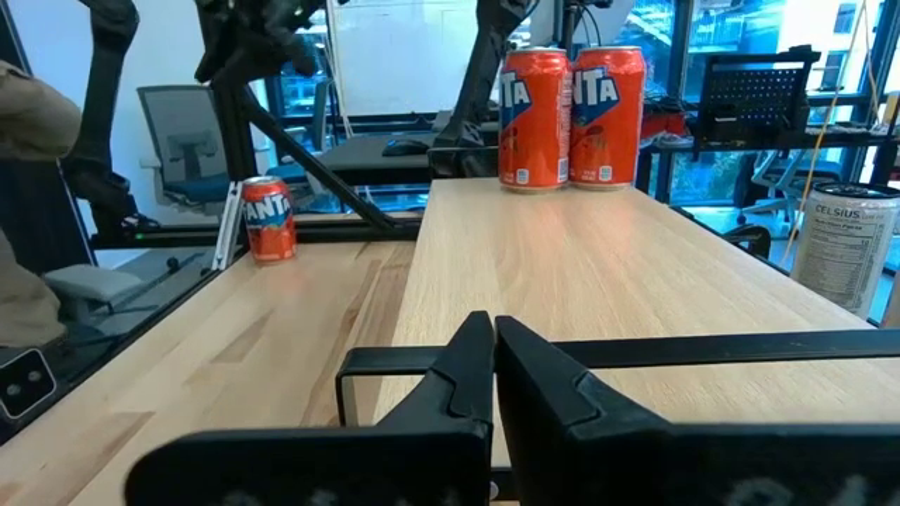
### Could you tell me how far apart the can at (608, 86) and the red canned beverage at (267, 210) really are in m?
About 0.50 m

### Between the red canned beverage at (267, 210) and the can at (608, 86), which is at greater depth?
The red canned beverage

### How long is it, the red canned beverage at (267, 210) in m?
About 0.13 m

